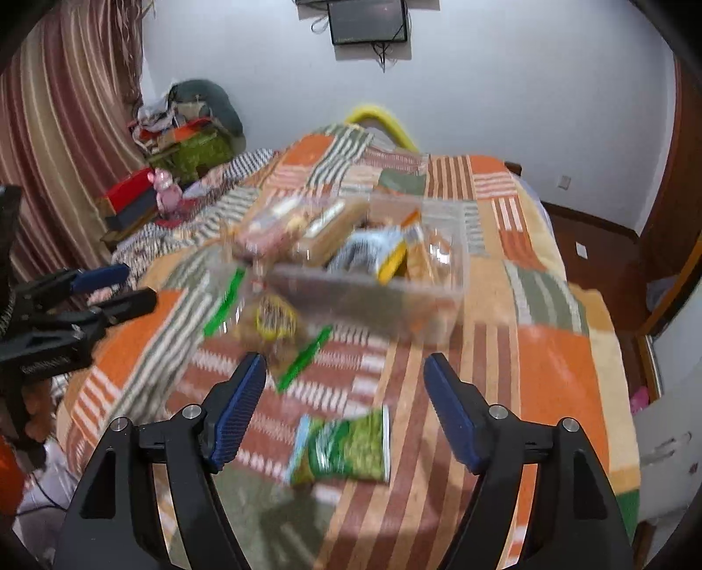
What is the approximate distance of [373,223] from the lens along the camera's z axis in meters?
0.289

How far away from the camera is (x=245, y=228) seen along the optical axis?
23.2 centimetres

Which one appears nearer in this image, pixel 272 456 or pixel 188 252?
pixel 272 456

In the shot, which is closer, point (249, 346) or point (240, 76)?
point (249, 346)

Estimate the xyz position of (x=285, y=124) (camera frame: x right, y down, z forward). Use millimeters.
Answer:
(-357, -1044, 1442)

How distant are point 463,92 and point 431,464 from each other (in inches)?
62.34

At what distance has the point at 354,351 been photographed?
0.239 m

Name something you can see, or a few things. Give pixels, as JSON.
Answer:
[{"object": "clear bin", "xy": [439, 307]}]

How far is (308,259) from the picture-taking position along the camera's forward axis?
232 mm

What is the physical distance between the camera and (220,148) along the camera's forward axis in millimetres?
1486

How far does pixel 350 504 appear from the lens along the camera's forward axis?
0.450 ft

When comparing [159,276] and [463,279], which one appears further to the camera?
[159,276]

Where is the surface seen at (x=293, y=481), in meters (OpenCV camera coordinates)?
(-0.034, 0.133, 0.154)

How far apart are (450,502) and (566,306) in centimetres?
22.3

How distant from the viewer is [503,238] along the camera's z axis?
419 millimetres

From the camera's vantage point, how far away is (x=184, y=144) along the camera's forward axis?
121.4 centimetres

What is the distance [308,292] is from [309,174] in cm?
52.5

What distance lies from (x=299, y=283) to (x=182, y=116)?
1830mm
